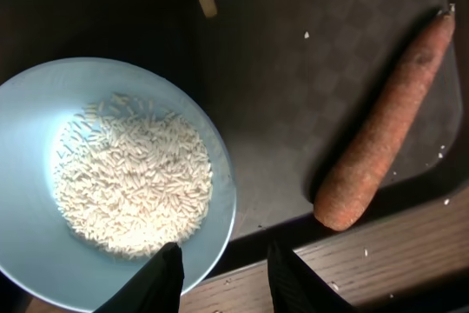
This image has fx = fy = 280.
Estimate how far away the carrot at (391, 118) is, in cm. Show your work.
True span ≈ 12.7 cm
Edges: (325, 225), (454, 19)
Apparent span = sqrt((454 - 325)^2 + (225 - 19)^2) = 243 px
Distance from the camera = focal length * true span / apparent span = 280 * 12.7 / 243 = 14.6 cm
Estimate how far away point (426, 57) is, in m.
0.143
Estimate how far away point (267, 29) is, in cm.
15.2
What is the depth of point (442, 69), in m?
0.160
